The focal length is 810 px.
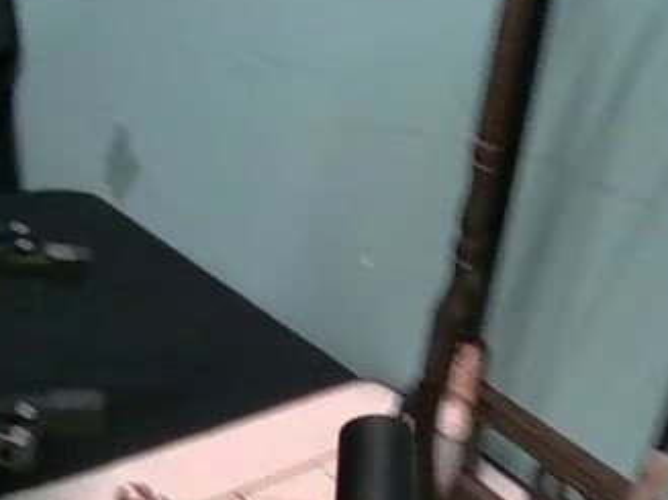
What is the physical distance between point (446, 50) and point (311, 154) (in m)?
0.133

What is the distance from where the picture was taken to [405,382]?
0.512 meters

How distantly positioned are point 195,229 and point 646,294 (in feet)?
1.302

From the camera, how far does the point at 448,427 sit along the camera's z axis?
321 mm

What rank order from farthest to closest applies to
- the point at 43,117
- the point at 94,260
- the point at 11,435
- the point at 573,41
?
the point at 43,117 > the point at 94,260 > the point at 573,41 > the point at 11,435

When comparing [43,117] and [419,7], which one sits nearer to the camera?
[419,7]

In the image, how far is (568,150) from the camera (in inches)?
15.57

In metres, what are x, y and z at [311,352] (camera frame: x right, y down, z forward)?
(-0.015, 0.070, 0.549)

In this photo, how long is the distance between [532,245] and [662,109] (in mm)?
97

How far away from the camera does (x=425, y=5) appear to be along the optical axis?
1.471ft

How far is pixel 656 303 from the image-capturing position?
1.223 ft

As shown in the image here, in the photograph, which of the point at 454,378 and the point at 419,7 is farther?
the point at 419,7

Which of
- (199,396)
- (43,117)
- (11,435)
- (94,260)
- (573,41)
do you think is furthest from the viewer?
(43,117)

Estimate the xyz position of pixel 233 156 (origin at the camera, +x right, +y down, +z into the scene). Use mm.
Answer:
(-75, -70, 612)

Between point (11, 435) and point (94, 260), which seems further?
point (94, 260)

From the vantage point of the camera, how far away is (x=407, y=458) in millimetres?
170

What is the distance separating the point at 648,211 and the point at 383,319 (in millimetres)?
197

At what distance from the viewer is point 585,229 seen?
1.296 ft

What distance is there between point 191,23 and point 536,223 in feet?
1.102

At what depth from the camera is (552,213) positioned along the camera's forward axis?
408 millimetres

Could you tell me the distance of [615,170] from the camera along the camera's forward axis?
1.240ft

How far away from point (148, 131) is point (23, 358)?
264 mm

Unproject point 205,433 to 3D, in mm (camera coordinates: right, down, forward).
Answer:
(-73, 105, 451)
